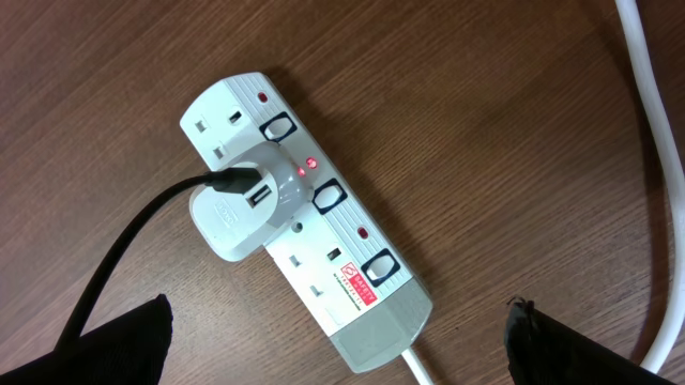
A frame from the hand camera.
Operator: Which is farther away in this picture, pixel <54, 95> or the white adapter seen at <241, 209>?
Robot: pixel <54, 95>
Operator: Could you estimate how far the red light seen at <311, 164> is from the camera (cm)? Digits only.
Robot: 21.9
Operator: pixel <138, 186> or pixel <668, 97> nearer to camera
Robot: pixel <668, 97>
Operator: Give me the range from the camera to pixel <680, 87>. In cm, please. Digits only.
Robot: 19.9
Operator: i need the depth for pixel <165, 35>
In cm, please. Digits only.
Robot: 26.5
